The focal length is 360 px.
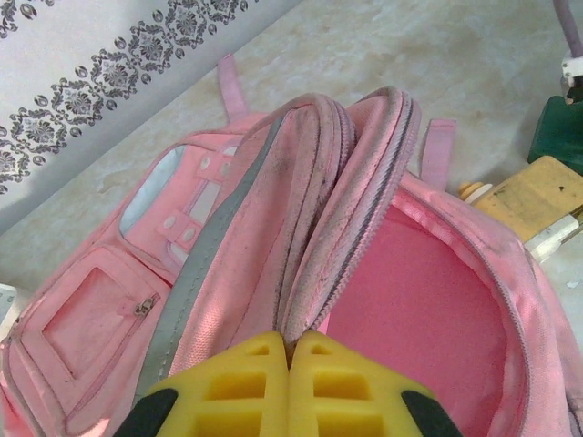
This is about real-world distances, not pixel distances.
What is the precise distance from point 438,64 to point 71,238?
50.3 centimetres

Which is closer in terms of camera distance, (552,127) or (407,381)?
(407,381)

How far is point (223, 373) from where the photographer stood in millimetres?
72

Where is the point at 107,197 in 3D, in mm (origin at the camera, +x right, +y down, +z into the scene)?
(-231, -32, 464)

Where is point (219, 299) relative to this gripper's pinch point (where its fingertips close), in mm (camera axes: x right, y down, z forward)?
(-23, -8, 24)

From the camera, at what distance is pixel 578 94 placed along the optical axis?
0.291m

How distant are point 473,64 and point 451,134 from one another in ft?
0.360

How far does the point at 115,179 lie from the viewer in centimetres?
47.6

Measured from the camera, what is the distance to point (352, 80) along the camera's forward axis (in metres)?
0.454

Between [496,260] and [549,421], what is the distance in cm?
7.6

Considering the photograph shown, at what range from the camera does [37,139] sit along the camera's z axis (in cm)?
45.3

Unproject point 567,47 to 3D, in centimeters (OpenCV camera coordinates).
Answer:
(31.6, -19.4, 39.7)

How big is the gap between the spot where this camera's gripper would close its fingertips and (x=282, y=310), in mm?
11

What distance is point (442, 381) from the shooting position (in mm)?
209

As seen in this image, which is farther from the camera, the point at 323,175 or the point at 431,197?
the point at 431,197

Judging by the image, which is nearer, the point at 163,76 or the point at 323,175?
the point at 323,175

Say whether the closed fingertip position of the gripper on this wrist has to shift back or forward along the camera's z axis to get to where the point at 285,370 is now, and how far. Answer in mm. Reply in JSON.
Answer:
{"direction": "back", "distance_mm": 22}

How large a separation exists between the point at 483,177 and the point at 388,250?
0.172m

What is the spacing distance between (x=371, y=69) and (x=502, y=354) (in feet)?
1.232

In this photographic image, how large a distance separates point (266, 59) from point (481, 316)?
44.7cm

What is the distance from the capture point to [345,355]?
3.06 inches

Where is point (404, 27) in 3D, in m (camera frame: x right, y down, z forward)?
(0.161, -0.260, 0.477)

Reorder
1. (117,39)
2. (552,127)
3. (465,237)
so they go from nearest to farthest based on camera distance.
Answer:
(465,237)
(552,127)
(117,39)

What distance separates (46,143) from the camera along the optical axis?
462 millimetres

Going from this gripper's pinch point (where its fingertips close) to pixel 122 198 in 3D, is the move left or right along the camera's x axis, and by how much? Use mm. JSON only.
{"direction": "left", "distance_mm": 208}

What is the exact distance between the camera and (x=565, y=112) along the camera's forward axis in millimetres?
333

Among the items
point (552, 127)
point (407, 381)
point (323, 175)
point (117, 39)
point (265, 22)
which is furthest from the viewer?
point (265, 22)
